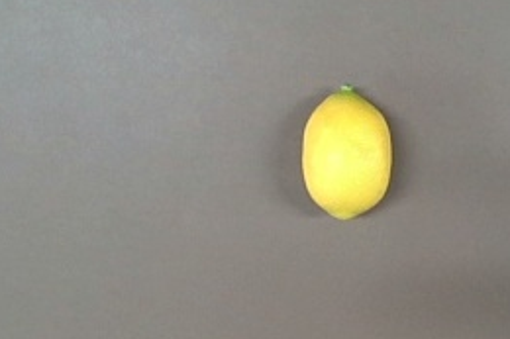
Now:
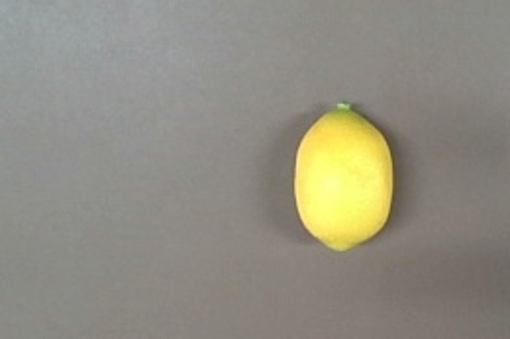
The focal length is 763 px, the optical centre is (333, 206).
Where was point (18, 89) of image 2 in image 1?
[51, 75]
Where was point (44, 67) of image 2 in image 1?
[74, 55]
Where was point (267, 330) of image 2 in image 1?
[277, 297]
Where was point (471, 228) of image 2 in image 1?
[464, 202]
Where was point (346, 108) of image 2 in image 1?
[348, 90]
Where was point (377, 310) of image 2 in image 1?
[378, 279]
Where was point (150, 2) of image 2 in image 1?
out of view
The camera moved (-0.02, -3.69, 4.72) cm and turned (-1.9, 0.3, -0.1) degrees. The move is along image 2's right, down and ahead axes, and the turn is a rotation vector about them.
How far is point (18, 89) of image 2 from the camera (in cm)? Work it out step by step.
In image 1: (51, 75)
Lens distortion: small
With the camera's turn undone = (51, 75) rotated by (1.9, -0.3, 0.1) degrees = (45, 48)
Shift in y = 48 - 89 = -41 px
Pixels from centre = 48 - 206 = -158 px
Depth = (focal length · move down - pixels from centre · move ahead) / shift = (763 · (-3.69) - (-158) · 4.72) / (-41) = (-2815.47 - (-745.76)) / (-41) = -2069.71 / (-41) = 50.5 cm
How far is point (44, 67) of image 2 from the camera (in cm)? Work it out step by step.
In image 1: (74, 55)
Lens distortion: small
With the camera's turn undone = (74, 55) rotated by (1.9, -0.3, 0.1) degrees = (68, 28)
Shift in y = 28 - 67 = -39 px
Pixels from centre = 28 - 206 = -178 px
Depth = (focal length · move down - pixels from centre · move ahead) / shift = (763 · (-3.69) - (-178) · 4.72) / (-39) = (-2815.47 - (-840.16)) / (-39) = -1975.31 / (-39) = 50.6 cm
